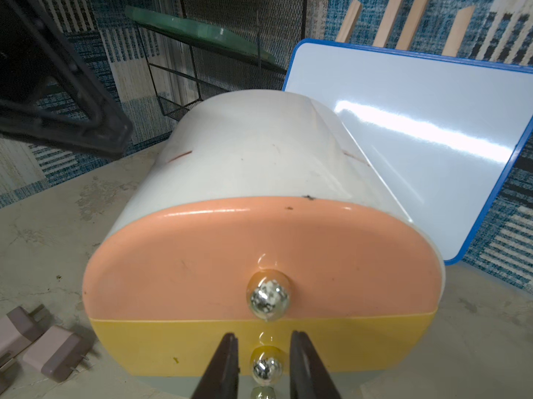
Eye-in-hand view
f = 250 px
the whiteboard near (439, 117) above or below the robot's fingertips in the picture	above
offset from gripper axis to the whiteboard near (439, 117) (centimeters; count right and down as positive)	20, -5
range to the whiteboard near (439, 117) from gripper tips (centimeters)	32
